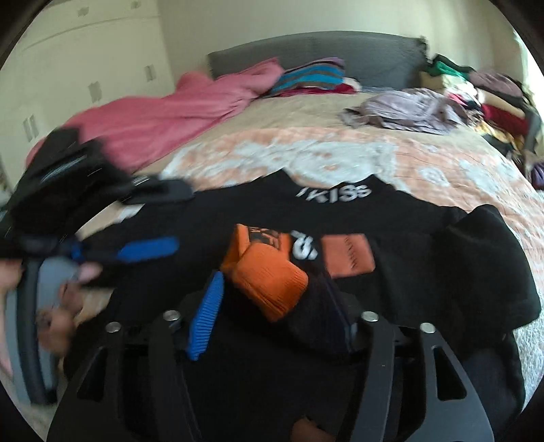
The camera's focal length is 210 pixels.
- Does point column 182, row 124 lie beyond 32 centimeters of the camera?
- yes
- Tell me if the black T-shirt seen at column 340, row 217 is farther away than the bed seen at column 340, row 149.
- no
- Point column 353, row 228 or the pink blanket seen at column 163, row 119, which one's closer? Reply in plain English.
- Looking at the pink blanket seen at column 163, row 119 and point column 353, row 228, the camera sits closer to point column 353, row 228.
